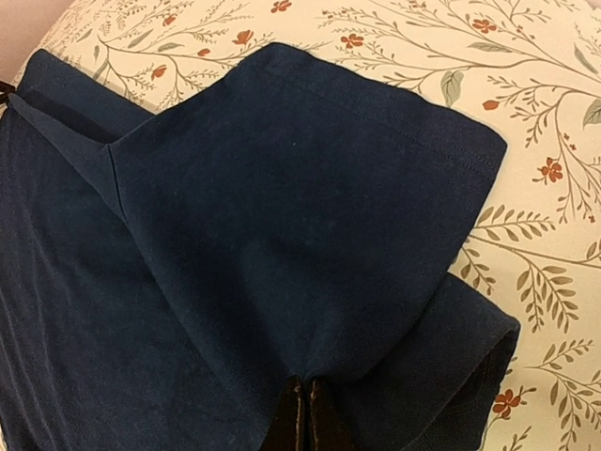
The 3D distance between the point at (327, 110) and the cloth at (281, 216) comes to 0.063 m.
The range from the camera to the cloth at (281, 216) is 0.150 m.
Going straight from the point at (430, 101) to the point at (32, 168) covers 0.341 m.
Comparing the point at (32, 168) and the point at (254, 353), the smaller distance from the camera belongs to the point at (254, 353).
